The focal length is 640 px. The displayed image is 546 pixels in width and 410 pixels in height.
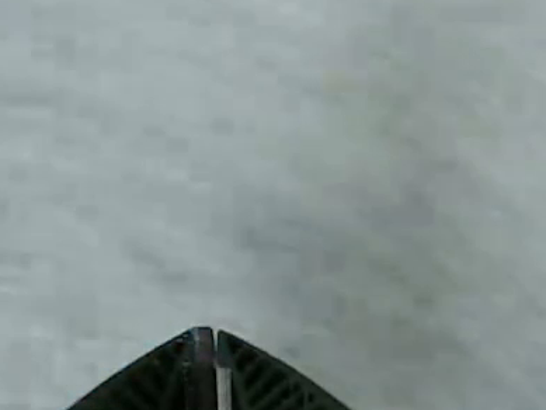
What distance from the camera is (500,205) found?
23.2 cm

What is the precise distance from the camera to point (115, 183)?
201 mm

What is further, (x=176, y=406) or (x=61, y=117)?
(x=61, y=117)

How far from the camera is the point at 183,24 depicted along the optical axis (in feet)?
0.71

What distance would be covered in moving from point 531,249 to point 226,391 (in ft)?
0.50

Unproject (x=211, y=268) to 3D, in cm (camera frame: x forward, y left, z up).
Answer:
(20.3, 2.0, -2.1)

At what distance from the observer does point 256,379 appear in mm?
111

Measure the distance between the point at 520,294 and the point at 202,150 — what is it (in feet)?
0.40

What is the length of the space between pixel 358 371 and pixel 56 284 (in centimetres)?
10.1

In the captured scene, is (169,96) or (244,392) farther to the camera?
(169,96)

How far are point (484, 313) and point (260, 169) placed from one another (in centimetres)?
9.2

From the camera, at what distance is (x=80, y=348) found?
0.19m

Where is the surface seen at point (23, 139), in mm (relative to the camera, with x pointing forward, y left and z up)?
(197, 78, 20)

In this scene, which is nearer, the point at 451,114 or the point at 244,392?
the point at 244,392

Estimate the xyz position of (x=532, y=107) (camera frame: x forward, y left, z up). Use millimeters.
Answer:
(242, -95, 35)

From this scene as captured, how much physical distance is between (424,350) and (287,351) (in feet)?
0.16

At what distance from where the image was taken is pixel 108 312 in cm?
19.3

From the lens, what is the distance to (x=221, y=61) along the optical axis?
217 millimetres

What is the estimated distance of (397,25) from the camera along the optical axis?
9.27 inches

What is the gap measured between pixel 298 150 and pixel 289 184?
0.040 feet

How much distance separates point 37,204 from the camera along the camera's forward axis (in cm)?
19.4
